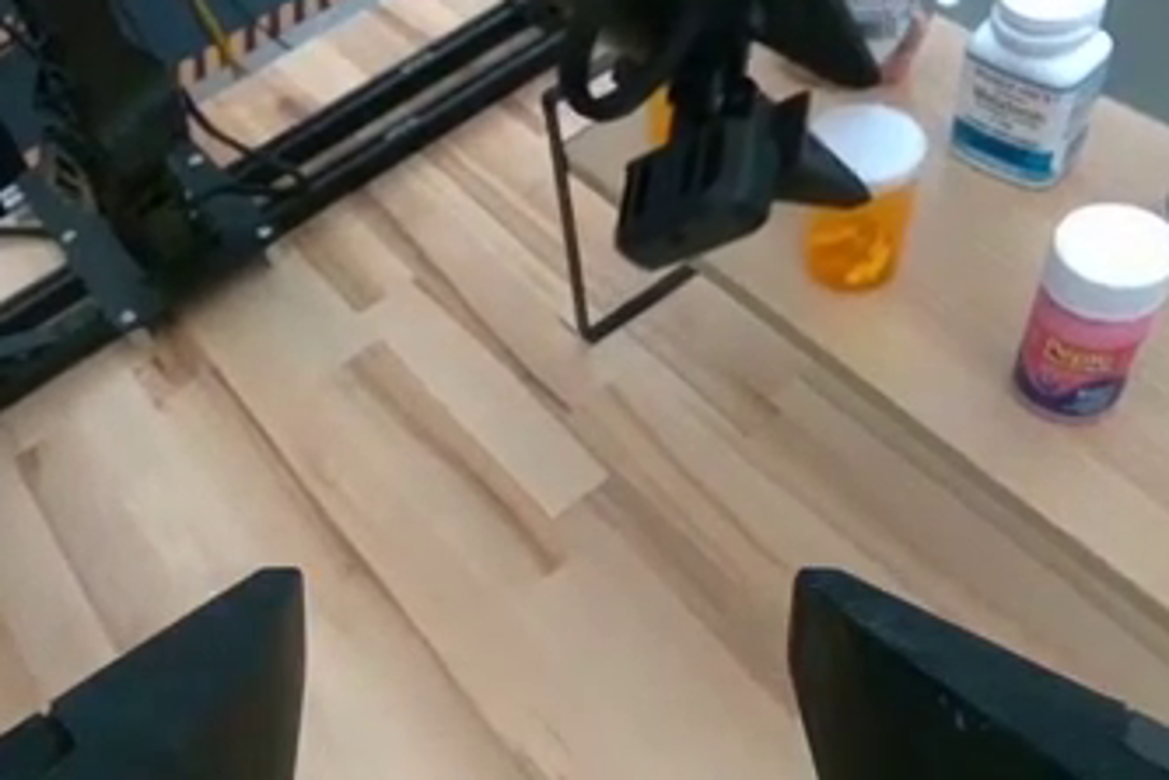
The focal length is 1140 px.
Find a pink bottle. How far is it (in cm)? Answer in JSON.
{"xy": [1111, 264], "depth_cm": 36.9}
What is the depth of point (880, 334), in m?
0.466
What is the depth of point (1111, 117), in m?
0.509
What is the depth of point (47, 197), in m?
0.844
